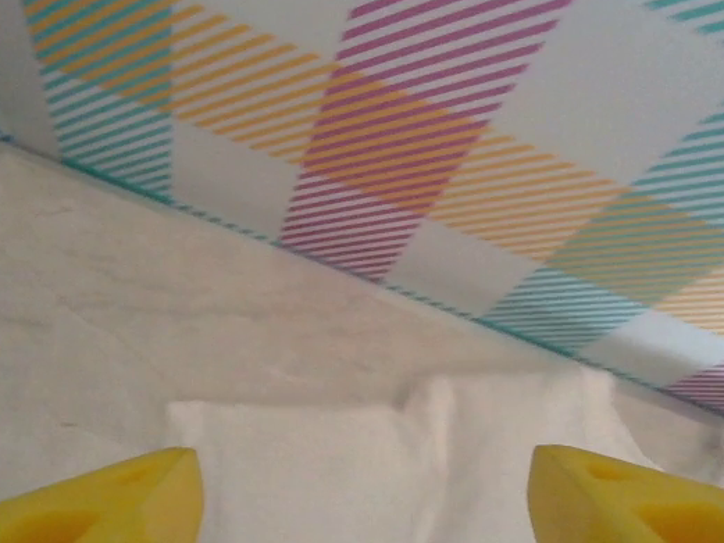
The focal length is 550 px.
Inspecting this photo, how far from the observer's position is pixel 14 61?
1.098 ft

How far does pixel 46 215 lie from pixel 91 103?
8.3cm

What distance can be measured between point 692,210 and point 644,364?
0.182 meters

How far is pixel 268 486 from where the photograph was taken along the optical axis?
1.073ft

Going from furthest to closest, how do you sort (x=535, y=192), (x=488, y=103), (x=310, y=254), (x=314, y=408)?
1. (x=310, y=254)
2. (x=314, y=408)
3. (x=535, y=192)
4. (x=488, y=103)

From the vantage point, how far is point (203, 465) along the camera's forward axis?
32.2 centimetres

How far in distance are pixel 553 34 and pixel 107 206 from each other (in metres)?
0.308

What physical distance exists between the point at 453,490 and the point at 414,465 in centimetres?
3.0

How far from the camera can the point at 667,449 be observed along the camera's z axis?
42.3 centimetres

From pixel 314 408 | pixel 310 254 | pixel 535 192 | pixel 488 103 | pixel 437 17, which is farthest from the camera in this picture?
pixel 310 254

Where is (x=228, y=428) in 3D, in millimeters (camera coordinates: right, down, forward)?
(-82, 97, 336)

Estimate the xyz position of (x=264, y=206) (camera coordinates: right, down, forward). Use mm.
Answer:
(-70, -47, 392)

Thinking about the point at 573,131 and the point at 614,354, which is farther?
the point at 614,354

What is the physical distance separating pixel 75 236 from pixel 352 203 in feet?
0.619

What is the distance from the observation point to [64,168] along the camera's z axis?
1.303ft

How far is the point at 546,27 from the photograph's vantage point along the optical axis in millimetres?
238

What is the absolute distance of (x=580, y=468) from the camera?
0.080m

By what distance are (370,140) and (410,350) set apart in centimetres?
15.9

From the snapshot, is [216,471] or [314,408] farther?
[314,408]

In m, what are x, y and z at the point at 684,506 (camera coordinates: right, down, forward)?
(0.042, 0.031, 0.071)

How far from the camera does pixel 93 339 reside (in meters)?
0.338

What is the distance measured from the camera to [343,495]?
0.337m

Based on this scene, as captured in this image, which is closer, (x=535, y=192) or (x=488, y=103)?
(x=488, y=103)
